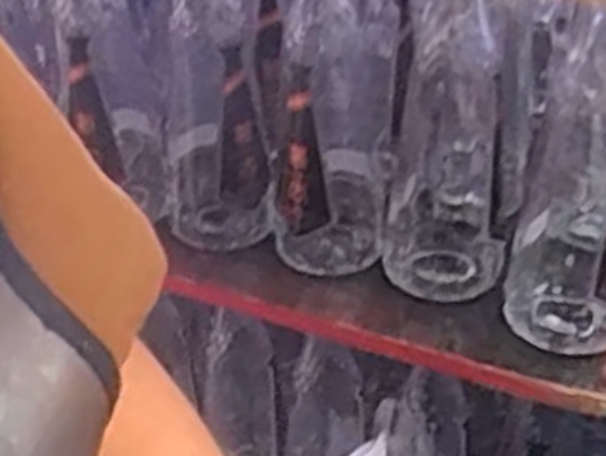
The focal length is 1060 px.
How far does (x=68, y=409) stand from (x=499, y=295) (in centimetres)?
38.8

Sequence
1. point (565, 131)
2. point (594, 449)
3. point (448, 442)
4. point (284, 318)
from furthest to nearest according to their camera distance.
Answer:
point (594, 449) > point (448, 442) > point (284, 318) > point (565, 131)

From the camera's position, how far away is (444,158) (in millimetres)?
617

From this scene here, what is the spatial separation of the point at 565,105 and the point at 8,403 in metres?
0.355

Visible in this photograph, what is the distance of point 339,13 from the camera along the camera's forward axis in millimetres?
567

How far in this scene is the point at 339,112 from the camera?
24.90 inches

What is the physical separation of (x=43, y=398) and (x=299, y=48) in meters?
0.360

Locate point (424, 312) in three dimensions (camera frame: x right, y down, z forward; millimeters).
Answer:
(68, 47, 595)

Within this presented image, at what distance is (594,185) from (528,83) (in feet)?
0.207

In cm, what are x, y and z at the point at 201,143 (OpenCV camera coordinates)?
(-6.1, -5.0, 63.5)

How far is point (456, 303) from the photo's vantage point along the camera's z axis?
0.596 meters

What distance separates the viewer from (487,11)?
1.667 feet

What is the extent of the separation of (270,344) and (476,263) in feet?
0.540

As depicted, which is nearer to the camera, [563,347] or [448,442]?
[563,347]

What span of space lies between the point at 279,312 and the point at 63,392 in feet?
1.201

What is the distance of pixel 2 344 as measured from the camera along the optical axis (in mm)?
232

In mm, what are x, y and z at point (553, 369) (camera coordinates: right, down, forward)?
(131, 74, 556)

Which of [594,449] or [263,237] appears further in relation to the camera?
[594,449]

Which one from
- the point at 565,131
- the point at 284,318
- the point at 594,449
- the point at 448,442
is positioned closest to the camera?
the point at 565,131

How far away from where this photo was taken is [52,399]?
9.38 inches

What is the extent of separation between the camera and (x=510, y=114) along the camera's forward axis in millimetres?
551

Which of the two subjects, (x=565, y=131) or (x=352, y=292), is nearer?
(x=565, y=131)

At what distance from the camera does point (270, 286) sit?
2.034ft
